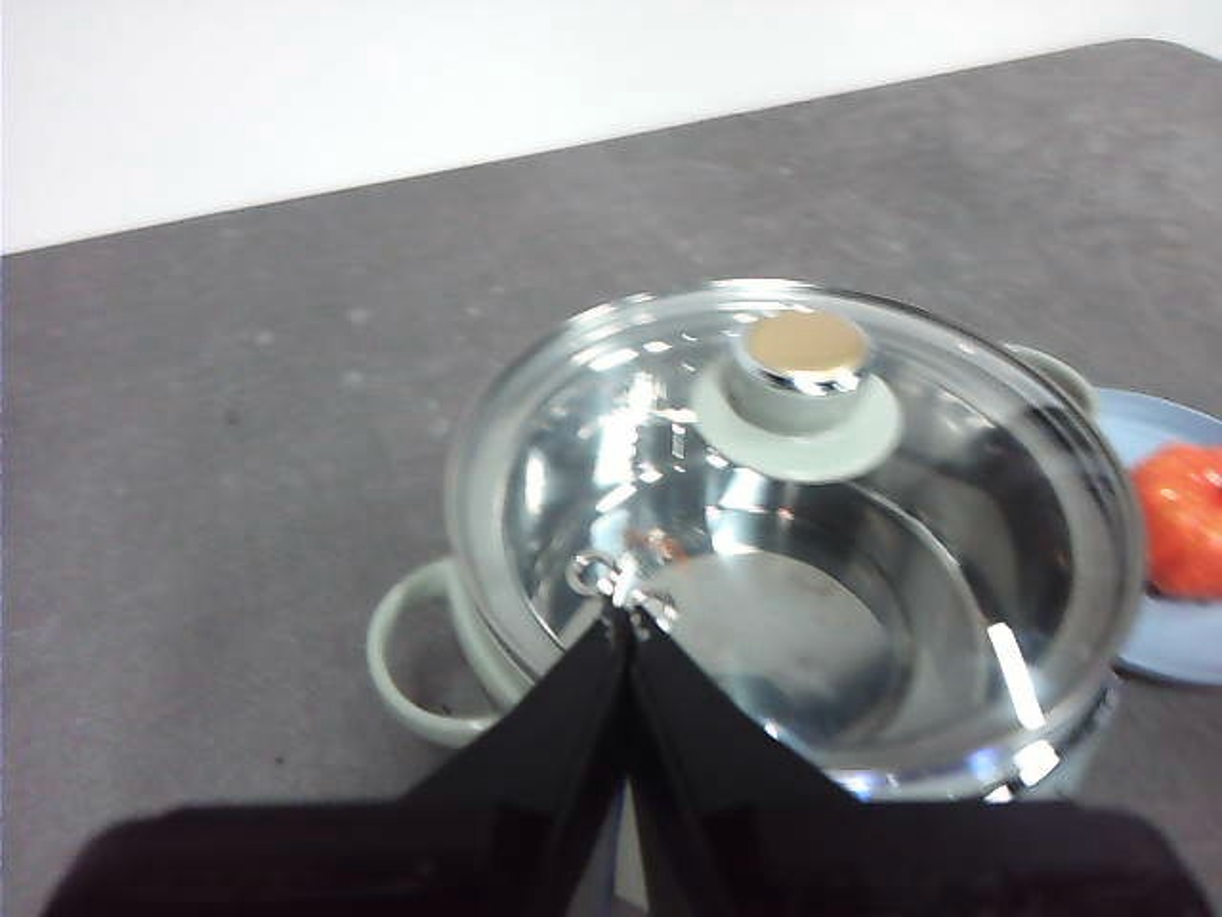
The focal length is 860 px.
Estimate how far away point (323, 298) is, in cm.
64.5
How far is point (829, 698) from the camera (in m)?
0.374
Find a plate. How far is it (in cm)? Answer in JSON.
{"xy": [1173, 644], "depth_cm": 40.9}
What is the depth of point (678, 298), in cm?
38.8
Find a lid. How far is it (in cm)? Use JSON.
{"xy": [867, 516], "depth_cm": 37.3}
